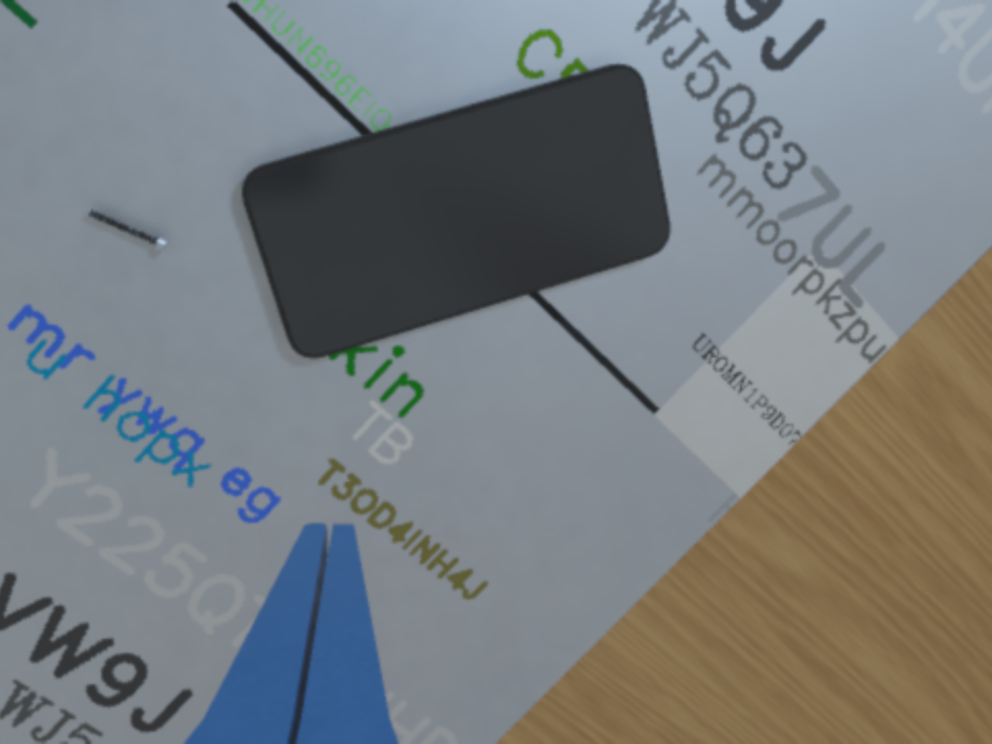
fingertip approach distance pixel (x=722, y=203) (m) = 0.262
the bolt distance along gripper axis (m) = 0.222
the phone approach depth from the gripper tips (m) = 0.237
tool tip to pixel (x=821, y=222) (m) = 0.315
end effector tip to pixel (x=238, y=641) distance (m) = 0.288
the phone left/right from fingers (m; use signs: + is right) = 0.025
